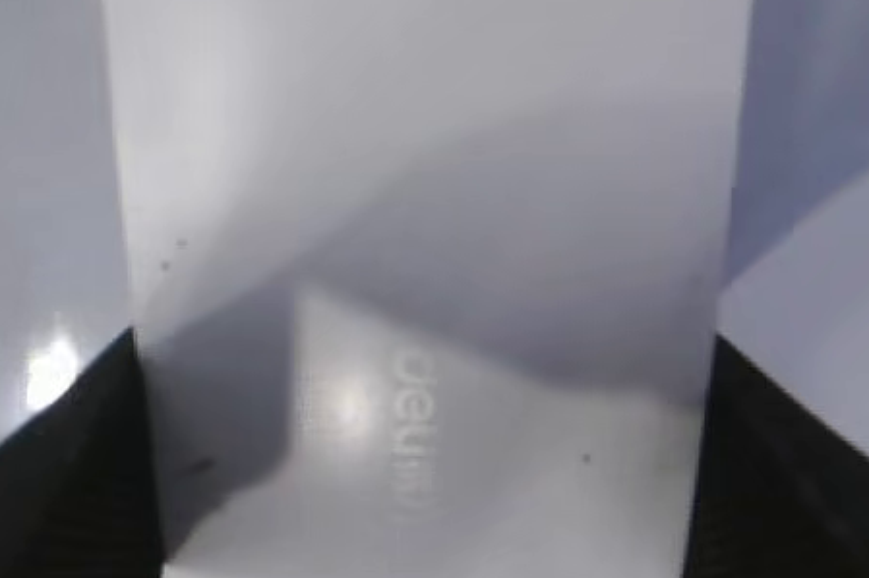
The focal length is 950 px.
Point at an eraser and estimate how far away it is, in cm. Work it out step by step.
Position in the image: (422, 142)
Endpoints: (124, 218), (728, 218)
Span in the image = 728 - 124 = 604 px
True span ~ 6.0 cm
Depth = focal length * true span / span in the image = 950 * 6.0 / 604 = 9.4 cm
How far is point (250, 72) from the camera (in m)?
0.091
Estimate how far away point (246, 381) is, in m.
0.101
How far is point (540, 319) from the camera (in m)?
0.097
